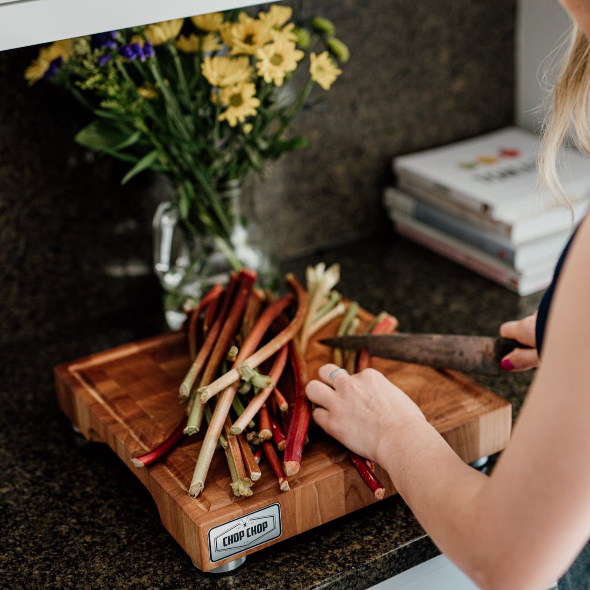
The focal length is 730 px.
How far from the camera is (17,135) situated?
1.21 meters

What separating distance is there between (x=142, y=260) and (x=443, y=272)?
596 millimetres

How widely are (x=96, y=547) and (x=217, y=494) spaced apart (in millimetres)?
170

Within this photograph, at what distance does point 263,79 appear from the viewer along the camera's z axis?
1112 millimetres

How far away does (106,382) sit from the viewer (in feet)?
3.41

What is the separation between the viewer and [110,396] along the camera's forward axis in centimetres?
100

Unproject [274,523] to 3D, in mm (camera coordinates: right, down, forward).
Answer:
(-22, 248, 791)

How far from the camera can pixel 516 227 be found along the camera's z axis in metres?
1.30

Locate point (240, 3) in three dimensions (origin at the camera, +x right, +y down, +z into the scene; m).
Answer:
(-0.07, -0.37, 0.93)

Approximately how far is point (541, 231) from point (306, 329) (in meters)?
0.51

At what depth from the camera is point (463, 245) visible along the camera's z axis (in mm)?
1452

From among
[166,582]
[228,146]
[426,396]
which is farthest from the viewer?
[228,146]

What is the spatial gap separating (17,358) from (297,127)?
684 millimetres

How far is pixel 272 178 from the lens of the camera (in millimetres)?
1460

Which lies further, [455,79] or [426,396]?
[455,79]

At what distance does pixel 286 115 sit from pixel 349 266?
338 mm

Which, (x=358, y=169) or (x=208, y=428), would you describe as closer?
(x=208, y=428)

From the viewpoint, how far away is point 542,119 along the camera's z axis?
167 centimetres

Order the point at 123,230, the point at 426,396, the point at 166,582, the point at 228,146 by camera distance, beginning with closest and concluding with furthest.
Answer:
the point at 166,582 < the point at 426,396 < the point at 228,146 < the point at 123,230

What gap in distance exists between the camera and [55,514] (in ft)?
2.98

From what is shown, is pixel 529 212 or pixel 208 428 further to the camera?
pixel 529 212

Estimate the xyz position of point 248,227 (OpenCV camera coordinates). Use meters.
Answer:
(-0.08, -0.11, 1.23)

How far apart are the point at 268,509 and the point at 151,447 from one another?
189 mm
